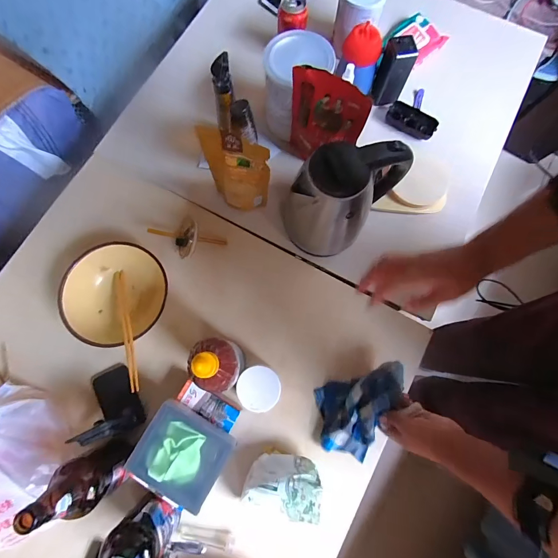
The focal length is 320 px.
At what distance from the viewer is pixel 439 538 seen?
0.976m

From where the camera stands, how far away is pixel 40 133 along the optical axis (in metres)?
0.913

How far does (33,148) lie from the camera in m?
0.905

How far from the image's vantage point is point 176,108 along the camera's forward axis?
77.9 cm

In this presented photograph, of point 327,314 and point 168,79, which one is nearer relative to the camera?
point 327,314

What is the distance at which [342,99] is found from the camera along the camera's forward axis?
0.542m

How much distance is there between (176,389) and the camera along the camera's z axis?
0.588m

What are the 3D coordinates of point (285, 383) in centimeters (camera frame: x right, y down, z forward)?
(1.2, 19.4, 60.1)

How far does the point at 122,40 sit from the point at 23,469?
1125mm

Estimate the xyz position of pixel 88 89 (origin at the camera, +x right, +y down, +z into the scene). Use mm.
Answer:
(-572, -570, 973)

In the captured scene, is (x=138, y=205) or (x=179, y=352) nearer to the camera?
(x=179, y=352)

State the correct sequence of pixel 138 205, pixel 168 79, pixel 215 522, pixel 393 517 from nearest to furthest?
pixel 215 522 → pixel 138 205 → pixel 168 79 → pixel 393 517

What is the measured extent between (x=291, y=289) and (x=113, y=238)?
1.206ft

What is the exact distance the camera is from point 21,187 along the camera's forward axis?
36.70 inches

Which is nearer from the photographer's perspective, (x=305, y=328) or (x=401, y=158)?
(x=401, y=158)

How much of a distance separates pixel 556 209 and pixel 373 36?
1.648 feet

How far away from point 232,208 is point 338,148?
266 mm

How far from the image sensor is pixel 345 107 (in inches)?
21.81

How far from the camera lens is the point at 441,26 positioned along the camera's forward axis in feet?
2.640

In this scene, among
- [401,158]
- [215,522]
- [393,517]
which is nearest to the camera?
[401,158]

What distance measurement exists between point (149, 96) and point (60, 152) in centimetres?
41.6

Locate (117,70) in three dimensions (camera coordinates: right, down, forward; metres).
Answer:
(-0.497, -0.641, 0.995)

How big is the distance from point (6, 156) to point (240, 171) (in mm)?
736
